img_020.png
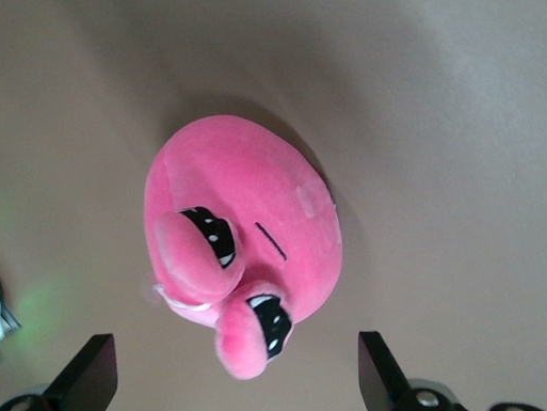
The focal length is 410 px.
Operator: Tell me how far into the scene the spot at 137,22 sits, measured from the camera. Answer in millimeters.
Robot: approximately 378 mm
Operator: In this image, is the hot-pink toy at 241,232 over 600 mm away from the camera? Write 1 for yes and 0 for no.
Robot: 0
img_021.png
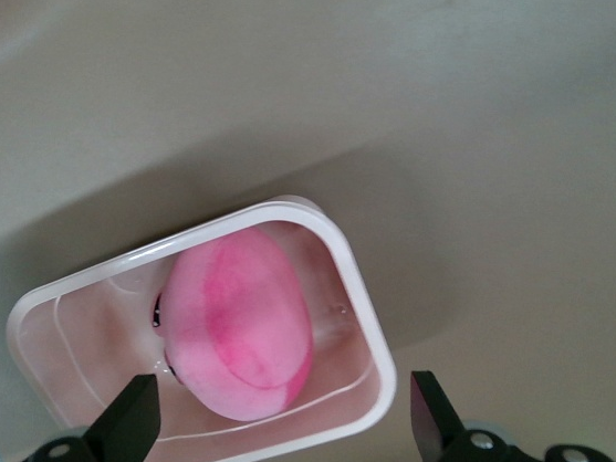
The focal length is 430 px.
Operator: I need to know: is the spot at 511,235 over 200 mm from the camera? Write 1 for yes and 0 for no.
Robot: 1
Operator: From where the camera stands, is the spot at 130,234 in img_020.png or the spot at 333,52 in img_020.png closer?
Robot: the spot at 333,52 in img_020.png
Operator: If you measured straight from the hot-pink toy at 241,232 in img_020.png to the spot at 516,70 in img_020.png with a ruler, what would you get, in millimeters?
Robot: approximately 238 mm
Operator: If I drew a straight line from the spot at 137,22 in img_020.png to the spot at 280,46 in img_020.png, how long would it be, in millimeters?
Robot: approximately 143 mm
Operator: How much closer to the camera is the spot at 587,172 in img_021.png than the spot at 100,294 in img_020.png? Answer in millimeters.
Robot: 70 mm
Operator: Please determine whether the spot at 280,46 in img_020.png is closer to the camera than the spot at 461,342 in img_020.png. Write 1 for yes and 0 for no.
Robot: 1
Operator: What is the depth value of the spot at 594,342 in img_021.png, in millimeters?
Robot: approximately 518 mm
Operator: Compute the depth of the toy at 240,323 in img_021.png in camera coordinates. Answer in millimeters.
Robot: approximately 377 mm
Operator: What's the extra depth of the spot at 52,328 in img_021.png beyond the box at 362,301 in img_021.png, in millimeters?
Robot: approximately 79 mm
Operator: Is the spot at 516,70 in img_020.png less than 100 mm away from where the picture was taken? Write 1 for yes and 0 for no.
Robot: 0
